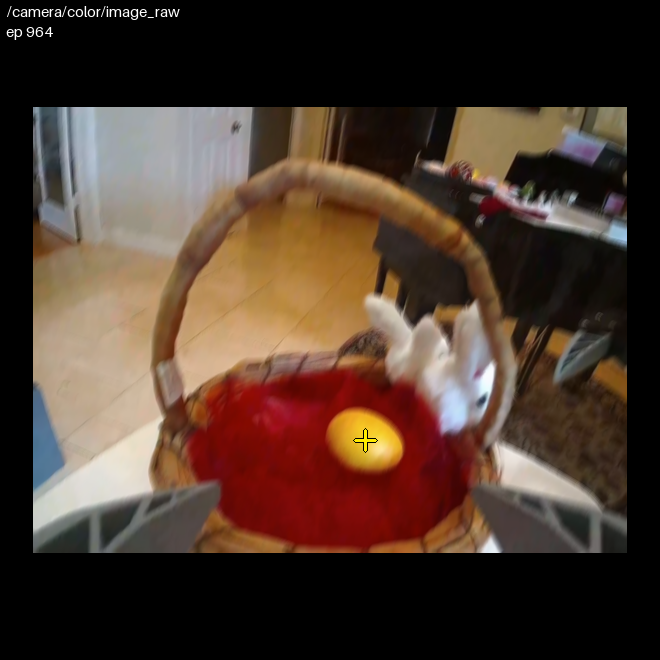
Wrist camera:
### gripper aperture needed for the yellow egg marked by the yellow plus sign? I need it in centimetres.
5.4 centimeters

